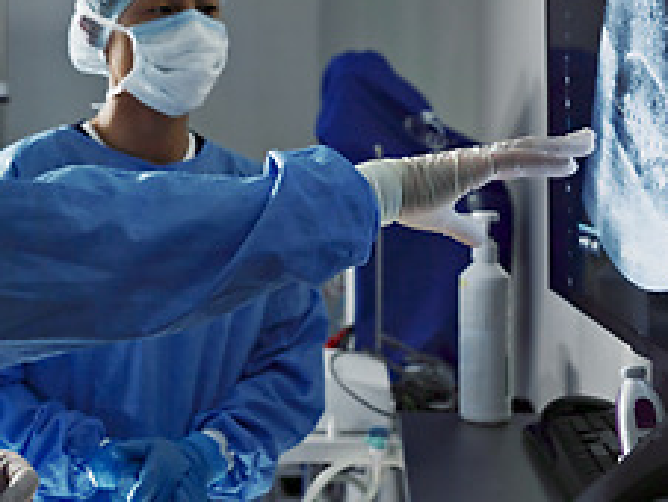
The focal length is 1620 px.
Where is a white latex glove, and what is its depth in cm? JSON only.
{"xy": [465, 172], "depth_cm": 145.8}
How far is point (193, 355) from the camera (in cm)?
206.6
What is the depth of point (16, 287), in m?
1.299
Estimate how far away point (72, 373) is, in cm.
205.3
